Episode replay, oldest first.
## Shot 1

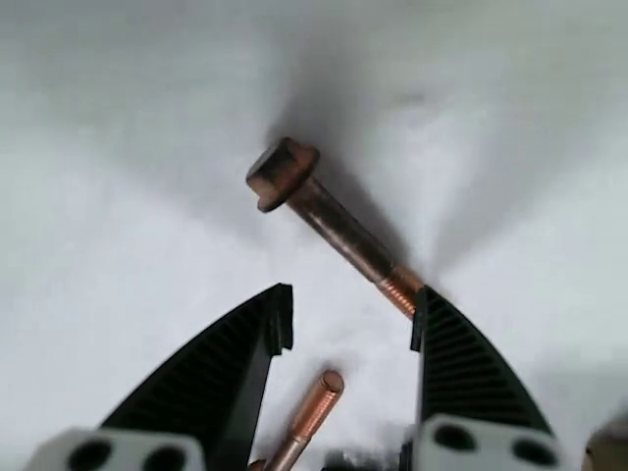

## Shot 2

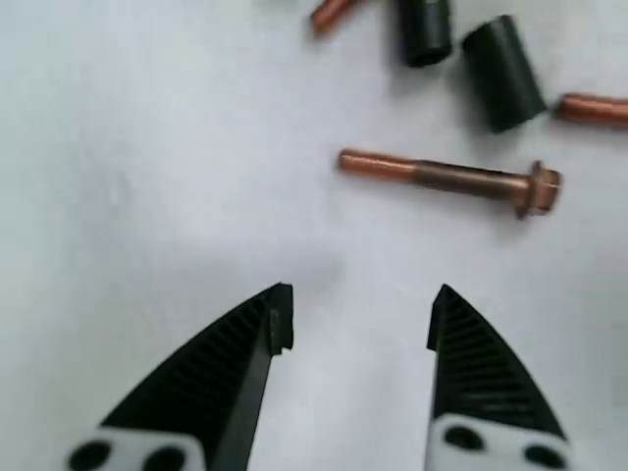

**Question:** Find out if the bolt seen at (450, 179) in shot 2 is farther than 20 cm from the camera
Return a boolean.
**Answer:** False

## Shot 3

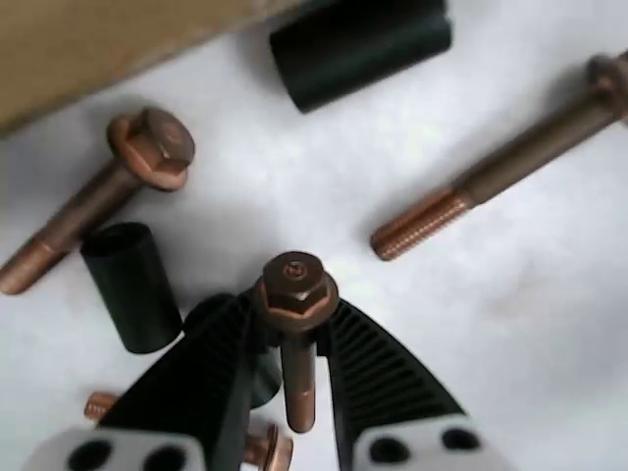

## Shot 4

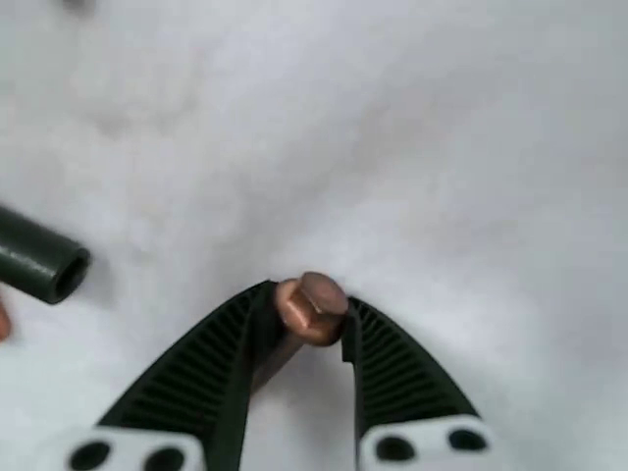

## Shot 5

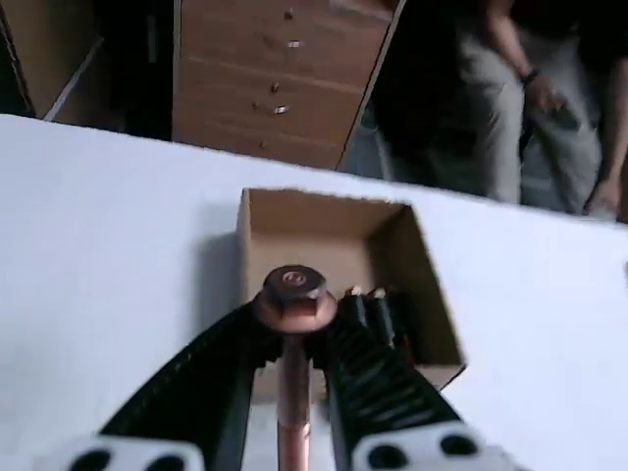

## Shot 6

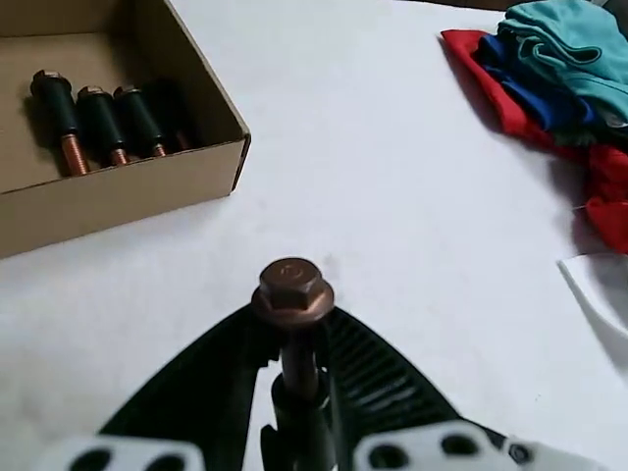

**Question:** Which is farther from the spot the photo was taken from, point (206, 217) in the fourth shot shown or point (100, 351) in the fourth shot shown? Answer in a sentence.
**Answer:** Depth comparison of point (206, 217) in the fourth shot shown and point (100, 351) in the fourth shot shown: the farther is point (100, 351) in the fourth shot shown.

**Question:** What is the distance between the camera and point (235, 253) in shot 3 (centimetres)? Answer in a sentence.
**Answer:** The depth of point (235, 253) in shot 3 is 13.2 cm.

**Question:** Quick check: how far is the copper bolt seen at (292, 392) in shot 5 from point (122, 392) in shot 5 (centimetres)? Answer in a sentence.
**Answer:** The distance from the copper bolt seen at (292, 392) in shot 5 to point (122, 392) in shot 5 is 20.0 cm.

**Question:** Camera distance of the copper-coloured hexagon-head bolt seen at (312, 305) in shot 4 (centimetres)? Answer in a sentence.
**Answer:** The estimated depth of the copper-coloured hexagon-head bolt seen at (312, 305) in shot 4 from the camera is 11.0 cm.

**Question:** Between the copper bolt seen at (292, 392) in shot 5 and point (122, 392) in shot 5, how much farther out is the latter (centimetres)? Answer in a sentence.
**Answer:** The difference in camera distance, point (122, 392) in shot 5 minus the copper bolt seen at (292, 392) in shot 5, is 15.4 cm.

